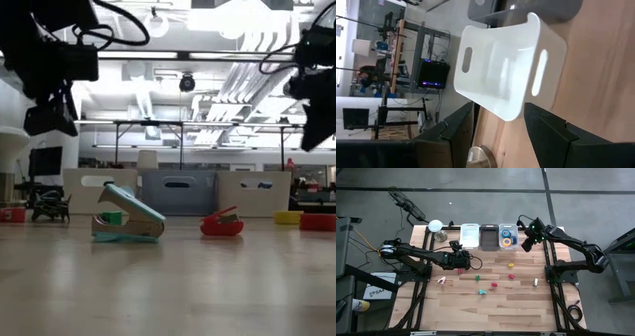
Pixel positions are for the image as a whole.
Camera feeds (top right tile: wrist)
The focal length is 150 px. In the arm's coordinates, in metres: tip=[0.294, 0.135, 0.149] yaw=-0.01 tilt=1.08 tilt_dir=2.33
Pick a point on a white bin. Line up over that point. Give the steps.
White bin: at (504, 70)
Going straight down, the gripper lands at: (584, 122)
Gap right in the image ≈ -0.127 m
Gap up in the image ≈ 0.118 m
Image right, in the arm's axes = (cos(yaw), sin(yaw)) = (cos(-0.01), sin(-0.01)) = (1.000, -0.010)
Image up, in the arm's axes = (-sin(yaw), cos(yaw)) = (0.010, 1.000)
Move = gap right × image right + gap up × image up = -0.127 × (1.000, -0.010) + 0.118 × (0.010, 1.000) = (-0.126, 0.119) m
Goal = tip + move = (0.294, 0.135) + (-0.126, 0.119) = (0.168, 0.254) m
Length of the move = √((-0.126)² + 0.119²) = 0.173 m
Lined up to begin with (within 0.02 m)? 0.173 ≥ 0.02, so no
